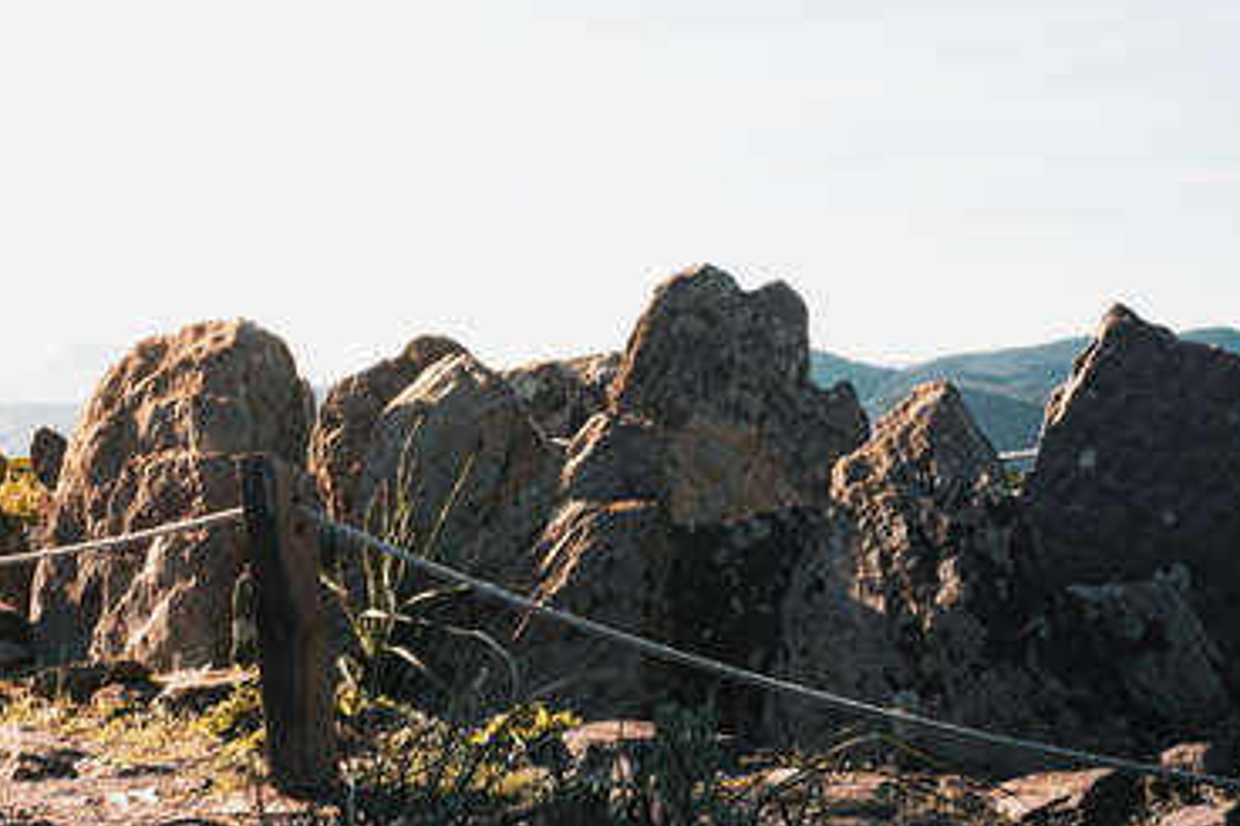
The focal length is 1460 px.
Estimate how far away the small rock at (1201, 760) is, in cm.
469.9
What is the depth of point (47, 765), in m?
6.000
